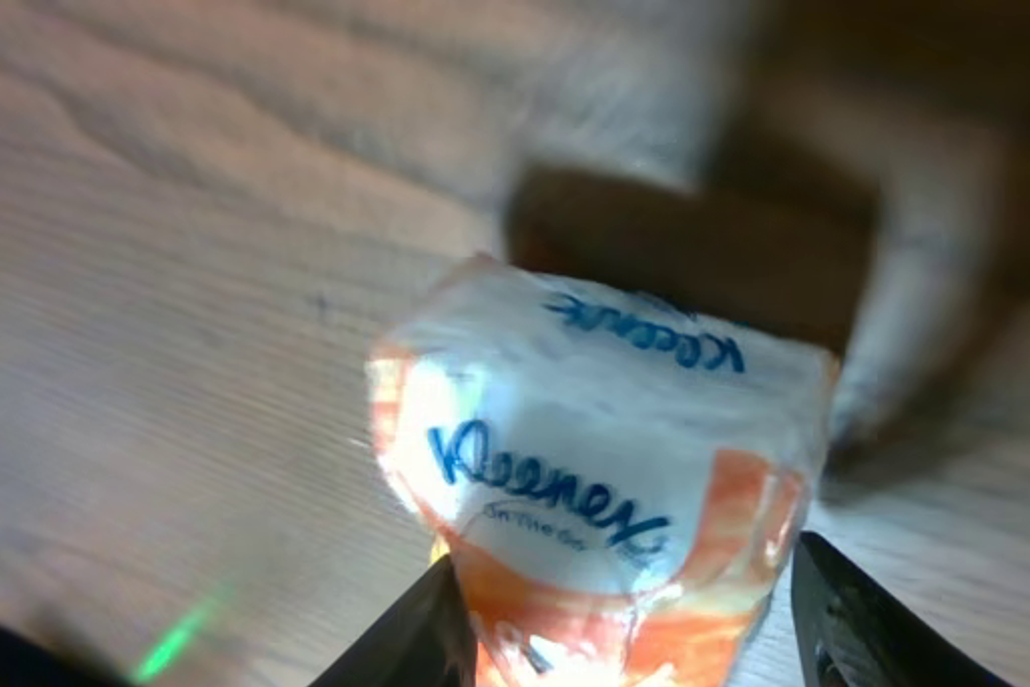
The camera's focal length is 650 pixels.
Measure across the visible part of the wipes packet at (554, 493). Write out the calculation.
True size ≈ 5.2 cm
Endpoints: (374, 439), (781, 563)
Apparent size = √((781 - 374)² + (563 - 439)²) = 425 px
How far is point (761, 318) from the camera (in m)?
0.086
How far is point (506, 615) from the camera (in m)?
0.079
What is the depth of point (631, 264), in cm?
8.9
